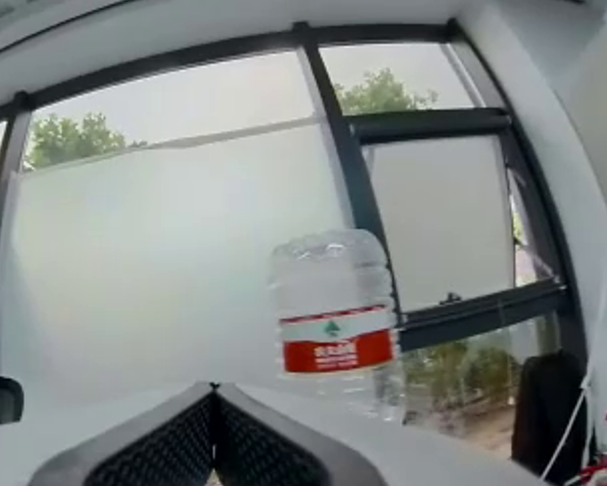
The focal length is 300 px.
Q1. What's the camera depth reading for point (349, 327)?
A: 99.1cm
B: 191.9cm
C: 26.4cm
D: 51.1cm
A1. D

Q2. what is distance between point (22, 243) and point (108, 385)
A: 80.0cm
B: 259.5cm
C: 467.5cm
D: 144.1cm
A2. A

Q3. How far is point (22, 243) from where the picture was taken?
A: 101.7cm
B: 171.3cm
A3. A

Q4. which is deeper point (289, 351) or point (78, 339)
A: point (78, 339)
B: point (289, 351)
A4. A

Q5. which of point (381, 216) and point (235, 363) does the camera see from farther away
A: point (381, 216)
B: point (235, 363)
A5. A

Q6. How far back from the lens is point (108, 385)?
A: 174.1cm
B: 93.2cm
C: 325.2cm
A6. B

